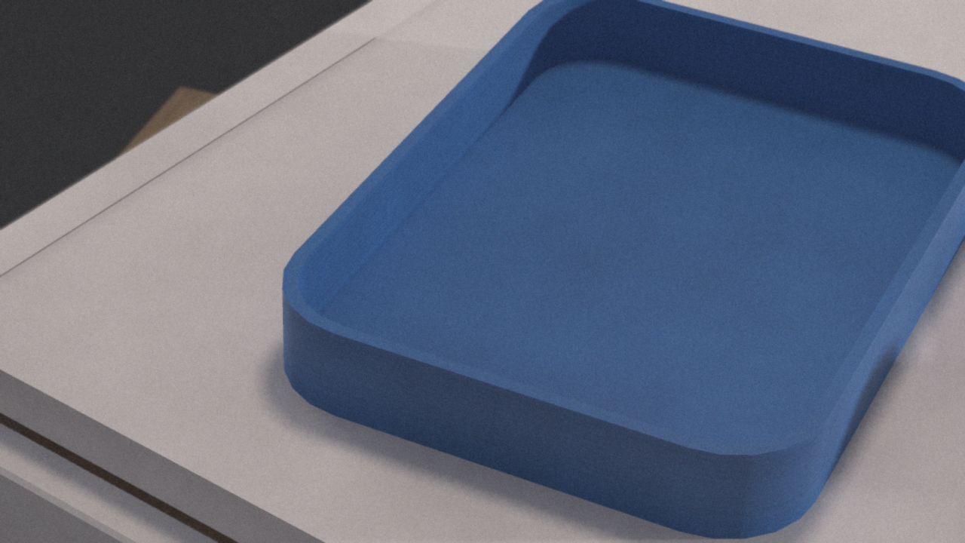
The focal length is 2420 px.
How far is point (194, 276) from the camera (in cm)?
54.0
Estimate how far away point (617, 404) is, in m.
0.503
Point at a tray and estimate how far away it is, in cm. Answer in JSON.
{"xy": [641, 262], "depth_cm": 54.5}
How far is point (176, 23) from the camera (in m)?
2.959
